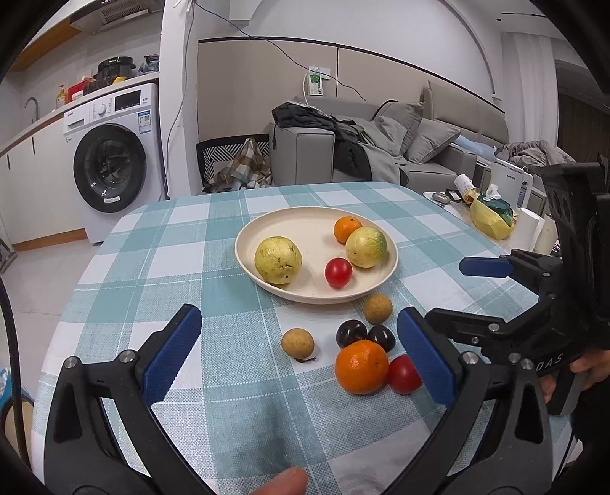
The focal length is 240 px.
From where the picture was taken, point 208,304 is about 0.220 m away.
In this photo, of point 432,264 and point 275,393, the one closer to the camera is point 275,393.
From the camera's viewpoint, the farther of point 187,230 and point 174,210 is point 174,210.
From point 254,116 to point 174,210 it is 1.346 m.
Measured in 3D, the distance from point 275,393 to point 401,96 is 2.187 m.
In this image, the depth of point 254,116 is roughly 1.487 m.
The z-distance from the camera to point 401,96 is 1.611 m.
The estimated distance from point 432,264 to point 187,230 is 0.374 m.
